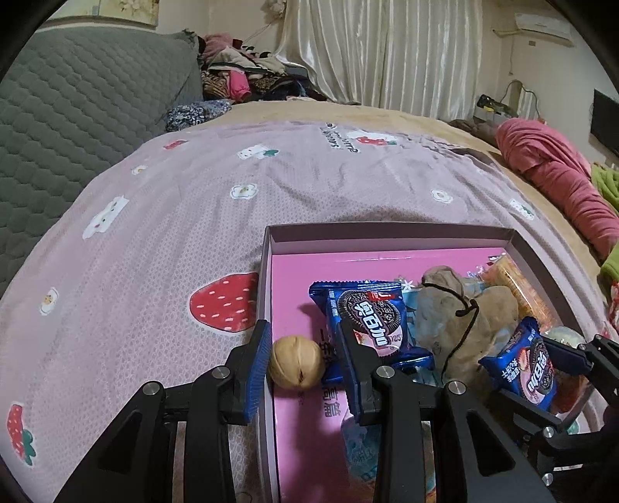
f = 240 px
Q: How much farther from the camera is the pink strawberry-print bedspread located at (163, 217) than the beige drawstring pouch located at (460, 321), in m? Tell me briefly.
A: Roughly 0.124m farther from the camera.
Q: Ranking the shallow pink box located at (391, 229) and the walnut located at (297, 362) by distance from the camera, which comes out farther? Answer in a sentence.
A: The shallow pink box is farther.
Q: If you measured straight from the walnut located at (297, 362) to the spot at pixel (353, 277) with a ruler, what would you get, in m? Tell me briefly.
A: ~0.094m
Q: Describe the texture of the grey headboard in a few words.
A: Quilted, with a wavy stitched pattern
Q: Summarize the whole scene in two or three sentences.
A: An open box with a pink interior sits on a bed, holding blue snack packets, a beige pouch with a dark cord, a round tan nut-like object and other small wrapped items. Black gripper jaws with blue tips reach in from the bottom of the view. Behind the box are a pile of clothes, pale curtains, a rolled pink blanket and a wall-mounted air conditioner.
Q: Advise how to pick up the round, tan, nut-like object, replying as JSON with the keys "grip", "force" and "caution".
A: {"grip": "close the jaws on opposite sides, around its widest part", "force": "gentle but firm", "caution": "it is rounded and may roll or slip, and the jaws should stay clear of the snack packet beside it"}
